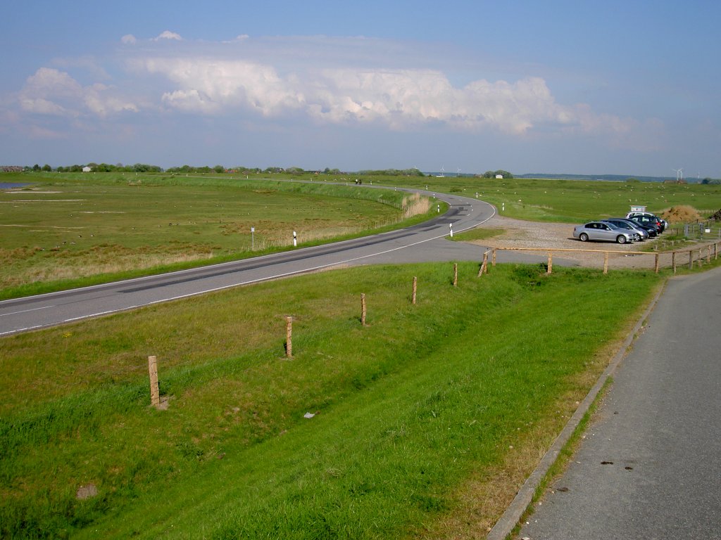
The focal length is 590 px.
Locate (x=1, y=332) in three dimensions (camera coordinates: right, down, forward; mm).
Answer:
(-11318, 1962, 18672)

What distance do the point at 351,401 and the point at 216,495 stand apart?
550 cm

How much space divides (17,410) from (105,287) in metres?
15.4

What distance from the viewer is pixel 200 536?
7328mm

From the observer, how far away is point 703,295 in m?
23.7

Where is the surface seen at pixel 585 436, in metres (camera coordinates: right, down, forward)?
(3.42, 2.53, 9.02)

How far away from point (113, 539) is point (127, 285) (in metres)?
19.7

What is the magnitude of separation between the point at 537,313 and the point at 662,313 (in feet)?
14.2

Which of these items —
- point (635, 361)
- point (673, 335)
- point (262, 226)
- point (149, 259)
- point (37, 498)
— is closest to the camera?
point (37, 498)

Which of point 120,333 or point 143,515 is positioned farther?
point 120,333

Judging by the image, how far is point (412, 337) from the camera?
19.8m

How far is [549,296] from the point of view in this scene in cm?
2628

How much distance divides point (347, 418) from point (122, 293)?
15585mm

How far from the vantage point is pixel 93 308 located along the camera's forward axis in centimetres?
2209

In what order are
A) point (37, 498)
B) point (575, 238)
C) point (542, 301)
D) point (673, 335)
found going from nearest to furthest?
point (37, 498)
point (673, 335)
point (542, 301)
point (575, 238)

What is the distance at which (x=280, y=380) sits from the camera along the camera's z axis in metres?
15.1

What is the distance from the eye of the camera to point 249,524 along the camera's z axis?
7102 millimetres

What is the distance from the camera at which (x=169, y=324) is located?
18812 mm

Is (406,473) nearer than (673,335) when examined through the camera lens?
Yes

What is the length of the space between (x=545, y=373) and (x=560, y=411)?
87.4 inches

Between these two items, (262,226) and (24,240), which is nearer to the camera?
(24,240)

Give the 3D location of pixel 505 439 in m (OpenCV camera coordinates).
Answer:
(2.15, 2.51, 8.75)

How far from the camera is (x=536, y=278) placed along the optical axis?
97.6 ft
